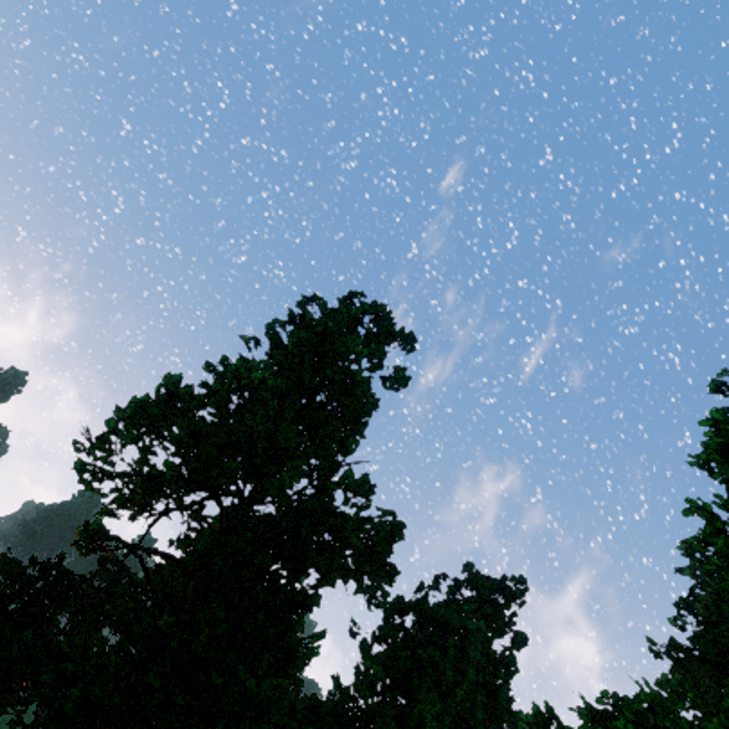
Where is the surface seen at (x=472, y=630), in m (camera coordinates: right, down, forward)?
(4.60, 11.94, 25.52)

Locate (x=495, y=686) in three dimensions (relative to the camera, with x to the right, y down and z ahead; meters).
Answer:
(8.66, 22.08, 38.96)

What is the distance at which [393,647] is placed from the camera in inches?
974

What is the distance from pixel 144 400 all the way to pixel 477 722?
28243 mm

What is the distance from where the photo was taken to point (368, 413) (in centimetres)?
4355

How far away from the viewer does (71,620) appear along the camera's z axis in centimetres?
4827

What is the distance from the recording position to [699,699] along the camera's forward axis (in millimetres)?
44214

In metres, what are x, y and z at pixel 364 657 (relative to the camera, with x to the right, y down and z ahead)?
(-0.12, 12.92, 24.34)

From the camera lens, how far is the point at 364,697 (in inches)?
897

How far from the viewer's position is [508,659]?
141 ft

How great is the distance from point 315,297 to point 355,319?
15.3 feet

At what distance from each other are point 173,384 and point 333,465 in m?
9.85

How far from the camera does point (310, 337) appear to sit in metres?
42.2

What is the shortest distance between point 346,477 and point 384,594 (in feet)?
30.7

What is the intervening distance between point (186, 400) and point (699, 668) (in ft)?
159

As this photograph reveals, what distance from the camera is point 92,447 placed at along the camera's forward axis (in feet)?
95.1

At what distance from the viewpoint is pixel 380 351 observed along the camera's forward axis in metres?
46.2
